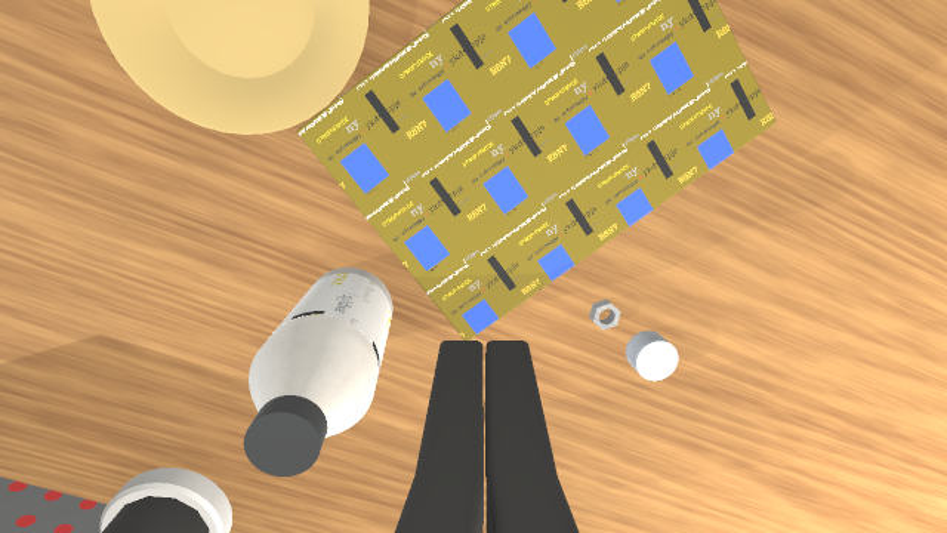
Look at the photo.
1. Report fingertip-to-box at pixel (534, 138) range.
16.9 centimetres
2. Report fingertip-to-cylinder range.
28.8 centimetres
3. Report fingertip-to-nut range.
27.8 centimetres
4. Report fingertip-to-bottle range.
13.3 centimetres
5. Report fingertip-to-spot at pixel (690, 366) range.
33.5 centimetres
6. Report fingertip-to-spot at pixel (265, 425) range.
12.4 centimetres
7. Looking at the gripper, is the spot at pixel (639, 507) off to its left or its right?
right
8. how far forward along the gripper's axis is the spot at pixel (639, 507) relative to the finger tips
15.4 centimetres
